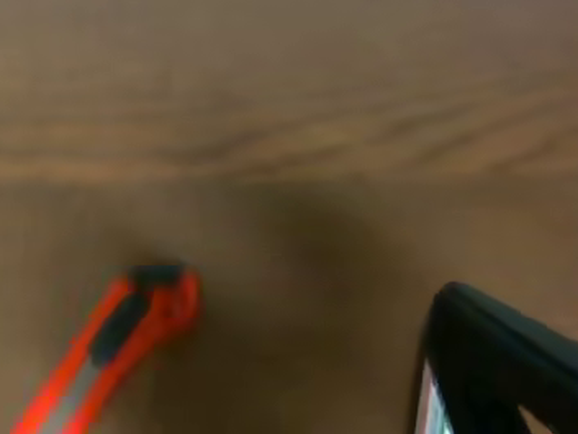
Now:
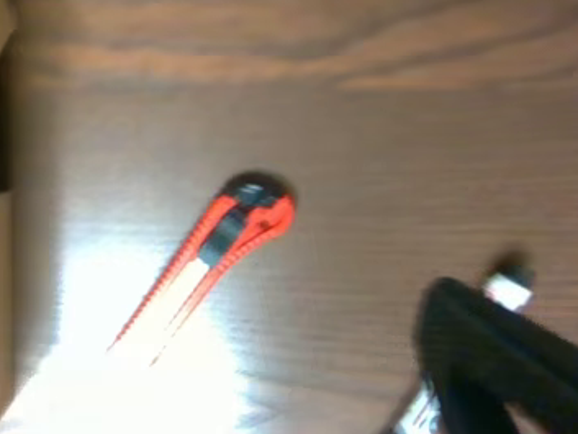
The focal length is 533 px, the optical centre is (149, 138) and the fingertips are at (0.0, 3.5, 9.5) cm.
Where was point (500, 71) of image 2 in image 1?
[361, 165]
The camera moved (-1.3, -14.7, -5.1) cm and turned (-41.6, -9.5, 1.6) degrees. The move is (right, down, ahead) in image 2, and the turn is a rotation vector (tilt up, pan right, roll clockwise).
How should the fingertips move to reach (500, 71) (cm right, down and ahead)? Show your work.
In image 1: (361, 165)
Lens distortion: small
Without the rotation = (361, 165) rotated by (41.6, 9.5, -1.6) degrees = (556, -325)
Shift in y = -325 − 71 = -396 px
Pixels from centre = -325 − 138 = -463 px
Depth = (focal length × move down − pixels from centre × move ahead) ÷ shift = (533 × (-14.7) − (-463) × (-5.1)) ÷ (-396) = (-7835.1 − 2361.3) ÷ (-396) = -10196.4 ÷ (-396) = 25.7 cm
Right of the camera ≈ 17.1 cm
Down from the camera ≈ -3.3 cm
From the fingertips = (right, down, depth) − fingertips = (17.1, -3.3, 25.7) − (0.0, 3.5, 9.5) = (17.1, -6.8, 16.2) cm
Between the fingers? no
